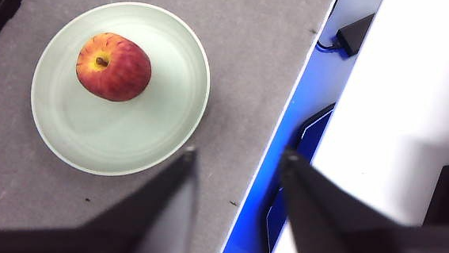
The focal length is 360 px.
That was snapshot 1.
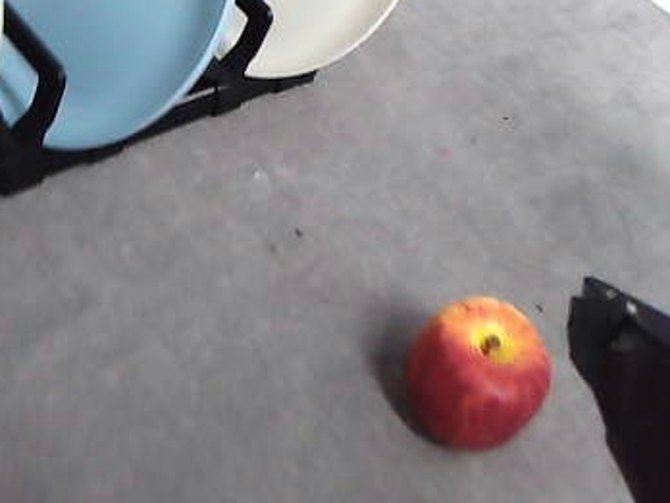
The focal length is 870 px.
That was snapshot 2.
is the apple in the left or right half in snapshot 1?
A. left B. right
A. left
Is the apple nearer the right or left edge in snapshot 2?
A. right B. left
A. right
